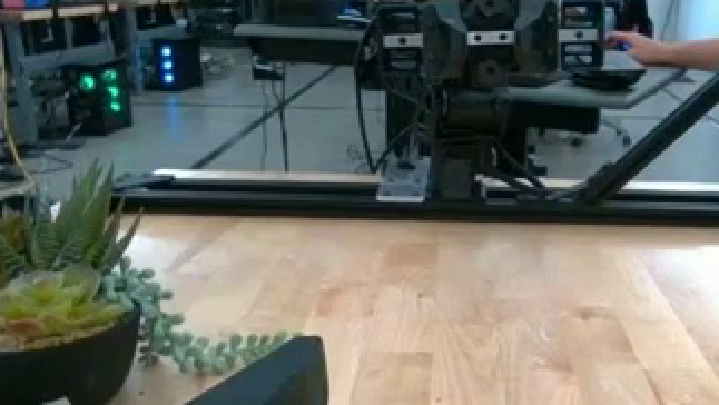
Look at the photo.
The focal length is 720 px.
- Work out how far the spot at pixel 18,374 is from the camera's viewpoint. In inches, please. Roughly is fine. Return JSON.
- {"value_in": 16}
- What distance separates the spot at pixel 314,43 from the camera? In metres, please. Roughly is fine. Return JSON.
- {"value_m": 1.40}
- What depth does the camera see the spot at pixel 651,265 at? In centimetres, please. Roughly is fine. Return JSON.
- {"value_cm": 63}
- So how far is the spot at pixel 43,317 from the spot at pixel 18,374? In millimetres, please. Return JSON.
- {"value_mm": 32}
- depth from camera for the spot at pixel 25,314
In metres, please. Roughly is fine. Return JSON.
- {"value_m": 0.40}
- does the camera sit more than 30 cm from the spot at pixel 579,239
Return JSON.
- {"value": true}
